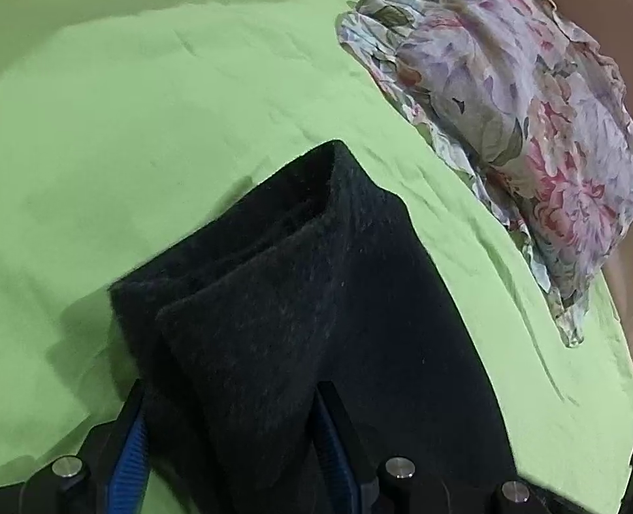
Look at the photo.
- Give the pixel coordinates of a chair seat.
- Not visible
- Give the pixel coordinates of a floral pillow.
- (517, 108)
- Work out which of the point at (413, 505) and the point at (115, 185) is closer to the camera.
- The point at (413, 505)
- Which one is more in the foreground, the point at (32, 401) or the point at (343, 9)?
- The point at (32, 401)
